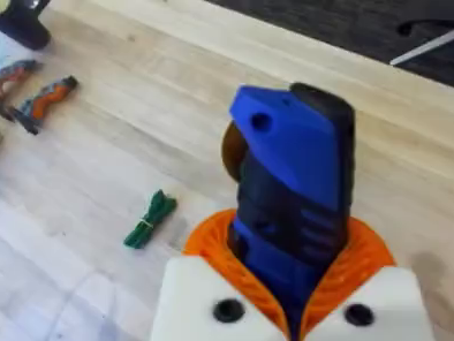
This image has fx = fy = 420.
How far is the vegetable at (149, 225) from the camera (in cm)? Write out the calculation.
Physical span ≈ 9.3 cm
Edge pixels: (135, 248), (168, 196)
Span in pixels = √((168 - 135)² + (248 - 196)²) = 62 px
Distance from the camera = focal length · physical span / span in pixels = 420 · 9.3 / 62 = 63.0 cm
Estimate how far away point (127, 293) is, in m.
0.630
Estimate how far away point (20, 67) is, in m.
0.802
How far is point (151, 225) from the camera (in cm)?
63.9
